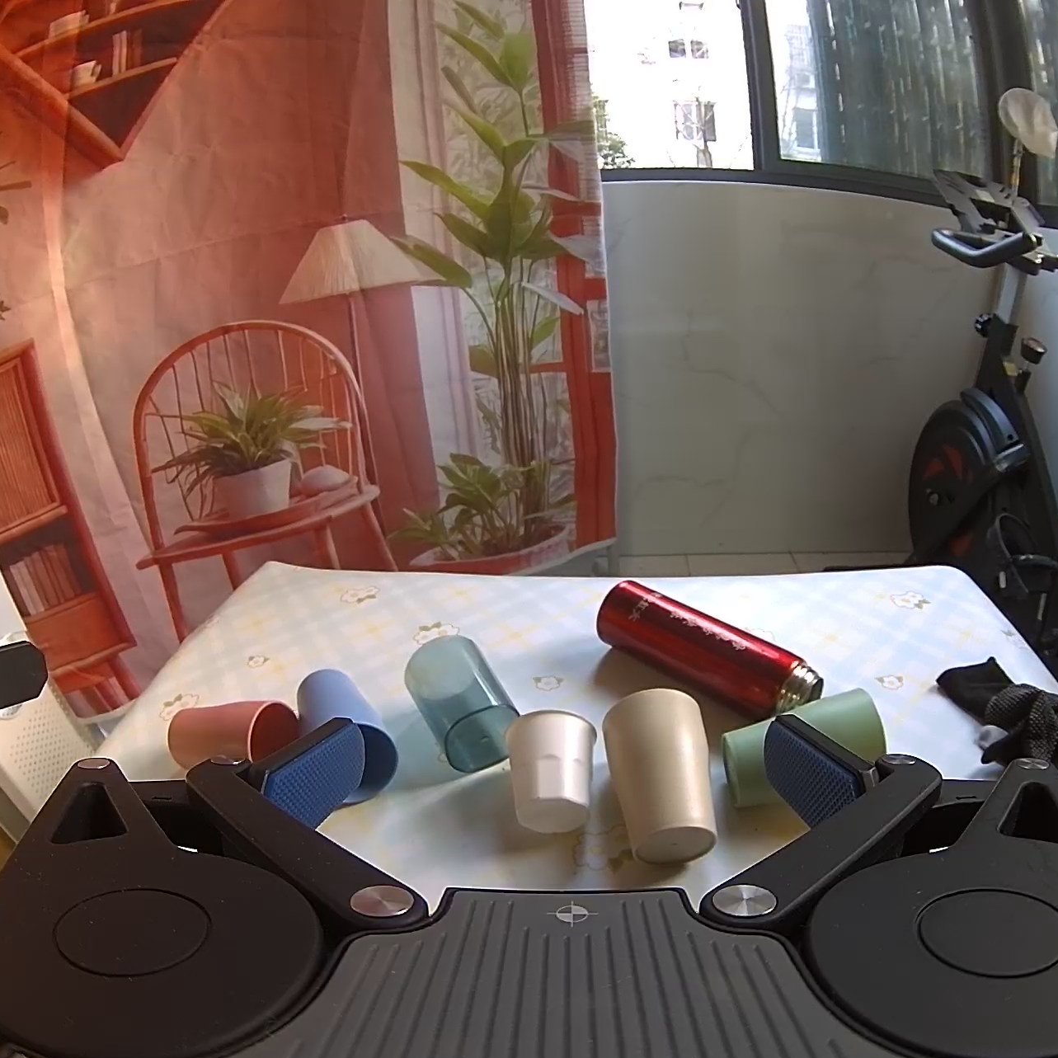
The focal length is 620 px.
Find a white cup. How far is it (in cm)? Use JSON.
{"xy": [550, 768], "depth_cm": 40.0}
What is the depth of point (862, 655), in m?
0.55
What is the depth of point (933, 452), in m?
1.30
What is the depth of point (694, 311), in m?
1.43
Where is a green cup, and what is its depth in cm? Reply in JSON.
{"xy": [846, 725], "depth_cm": 38.3}
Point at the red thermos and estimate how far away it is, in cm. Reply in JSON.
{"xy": [705, 652], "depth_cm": 49.8}
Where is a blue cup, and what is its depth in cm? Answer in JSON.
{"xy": [332, 696], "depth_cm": 46.6}
